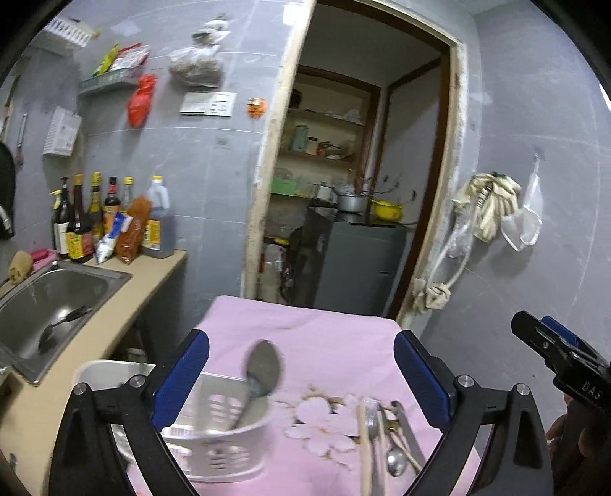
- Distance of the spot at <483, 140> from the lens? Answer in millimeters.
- 667 mm
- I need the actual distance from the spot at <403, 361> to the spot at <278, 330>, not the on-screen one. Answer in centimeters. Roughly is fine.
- 38 cm
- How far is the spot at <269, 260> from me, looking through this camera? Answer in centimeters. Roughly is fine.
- 171 cm
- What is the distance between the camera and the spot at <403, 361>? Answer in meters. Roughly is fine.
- 0.10 m
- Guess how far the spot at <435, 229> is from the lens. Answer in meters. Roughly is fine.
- 0.85 m
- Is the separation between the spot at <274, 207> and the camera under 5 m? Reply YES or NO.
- YES
